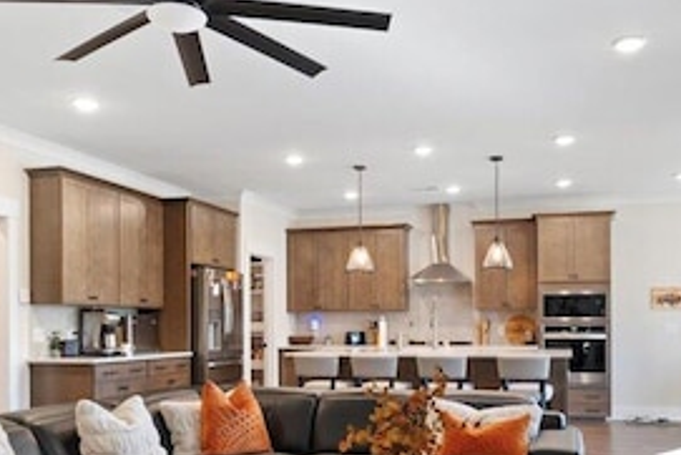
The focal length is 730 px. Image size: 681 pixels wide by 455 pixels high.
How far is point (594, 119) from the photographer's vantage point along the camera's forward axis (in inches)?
229

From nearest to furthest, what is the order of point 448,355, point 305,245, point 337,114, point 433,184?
point 337,114 < point 448,355 < point 433,184 < point 305,245

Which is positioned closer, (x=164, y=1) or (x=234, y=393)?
(x=164, y=1)

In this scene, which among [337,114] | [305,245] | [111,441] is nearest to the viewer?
[111,441]

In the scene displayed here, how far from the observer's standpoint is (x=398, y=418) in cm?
254

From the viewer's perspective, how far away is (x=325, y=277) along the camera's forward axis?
9.93 metres

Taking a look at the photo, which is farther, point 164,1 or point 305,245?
point 305,245

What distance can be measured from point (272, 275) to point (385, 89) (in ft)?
16.8

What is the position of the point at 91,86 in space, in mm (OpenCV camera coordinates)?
(-1643, -902, 5139)

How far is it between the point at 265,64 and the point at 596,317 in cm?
588

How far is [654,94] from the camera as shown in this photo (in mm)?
5158

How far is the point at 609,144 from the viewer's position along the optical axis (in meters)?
6.62

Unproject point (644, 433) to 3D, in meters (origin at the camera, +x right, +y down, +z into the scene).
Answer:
(3.26, 2.21, 7.42)

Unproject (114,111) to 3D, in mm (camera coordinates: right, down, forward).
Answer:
(-1677, -828, 5739)

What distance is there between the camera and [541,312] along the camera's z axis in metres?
8.95

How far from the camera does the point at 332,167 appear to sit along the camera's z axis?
7.59 metres

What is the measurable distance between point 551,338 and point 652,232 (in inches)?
71.1

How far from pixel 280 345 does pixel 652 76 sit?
6332 millimetres

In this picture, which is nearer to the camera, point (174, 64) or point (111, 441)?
point (111, 441)

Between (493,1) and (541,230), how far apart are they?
5759 mm

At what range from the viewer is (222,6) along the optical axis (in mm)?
2948

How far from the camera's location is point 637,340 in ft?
28.8

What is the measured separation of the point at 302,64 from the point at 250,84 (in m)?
1.72
